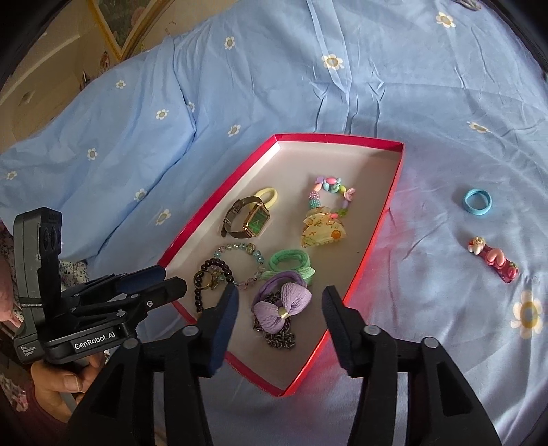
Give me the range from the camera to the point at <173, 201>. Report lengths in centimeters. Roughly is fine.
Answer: 43 cm
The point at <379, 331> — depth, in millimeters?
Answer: 71 mm
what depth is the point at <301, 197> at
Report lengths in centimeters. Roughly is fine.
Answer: 25 cm
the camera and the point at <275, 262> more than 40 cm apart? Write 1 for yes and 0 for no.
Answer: 0
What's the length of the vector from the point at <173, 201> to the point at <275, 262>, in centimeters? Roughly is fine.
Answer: 35 cm
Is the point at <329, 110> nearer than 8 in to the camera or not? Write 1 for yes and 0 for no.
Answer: 0
